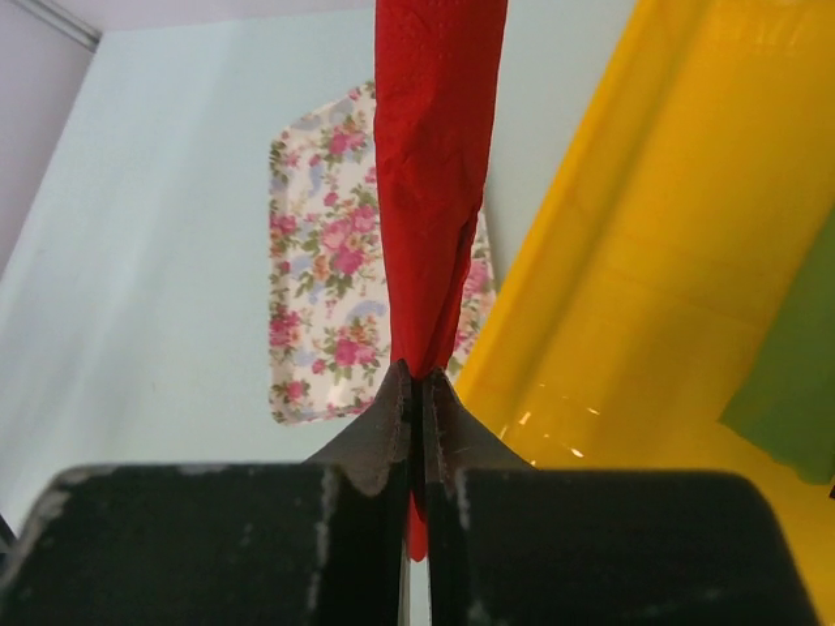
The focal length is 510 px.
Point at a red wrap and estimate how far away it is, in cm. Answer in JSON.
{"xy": [439, 46], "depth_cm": 10.2}
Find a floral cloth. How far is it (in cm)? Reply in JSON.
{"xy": [329, 296], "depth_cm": 44.1}
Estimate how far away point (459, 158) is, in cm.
11.2
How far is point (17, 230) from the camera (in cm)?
86.3
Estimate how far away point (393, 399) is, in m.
0.112
